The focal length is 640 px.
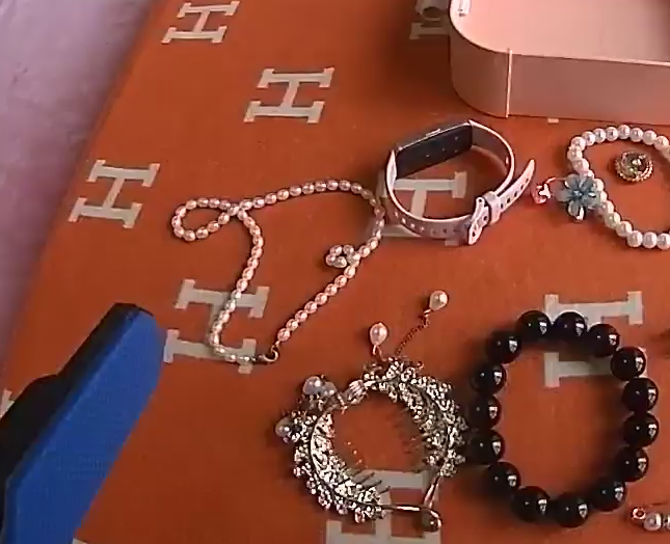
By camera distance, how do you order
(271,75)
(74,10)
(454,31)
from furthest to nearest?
(74,10) → (271,75) → (454,31)

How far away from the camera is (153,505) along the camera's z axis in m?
0.267

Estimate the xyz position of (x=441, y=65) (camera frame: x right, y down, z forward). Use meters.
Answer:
(0.064, -0.123, 0.366)

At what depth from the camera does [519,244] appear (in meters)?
0.299

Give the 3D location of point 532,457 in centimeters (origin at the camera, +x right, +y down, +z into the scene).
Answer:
(7.8, 8.0, 25.1)

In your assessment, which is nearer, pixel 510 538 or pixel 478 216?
pixel 510 538

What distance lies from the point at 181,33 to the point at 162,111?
7.5 cm

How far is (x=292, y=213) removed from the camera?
33.1cm

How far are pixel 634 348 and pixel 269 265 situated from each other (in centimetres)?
17.5

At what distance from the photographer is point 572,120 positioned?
0.329m

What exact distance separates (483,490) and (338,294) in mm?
114

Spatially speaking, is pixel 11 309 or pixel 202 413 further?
pixel 11 309

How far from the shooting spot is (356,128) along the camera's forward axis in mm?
352

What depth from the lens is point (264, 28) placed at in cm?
40.7

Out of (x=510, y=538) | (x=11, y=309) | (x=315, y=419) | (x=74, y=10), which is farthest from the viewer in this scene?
(x=74, y=10)

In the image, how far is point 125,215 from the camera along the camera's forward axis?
34.7 centimetres

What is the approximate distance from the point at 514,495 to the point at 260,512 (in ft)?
0.340

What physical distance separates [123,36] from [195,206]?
0.388 metres

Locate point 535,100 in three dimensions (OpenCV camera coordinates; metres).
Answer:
(0.108, -0.091, 0.323)

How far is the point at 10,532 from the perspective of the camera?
7.0 cm

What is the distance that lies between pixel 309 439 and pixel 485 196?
0.452 ft

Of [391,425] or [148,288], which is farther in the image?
[148,288]

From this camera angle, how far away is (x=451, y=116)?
34.5 centimetres
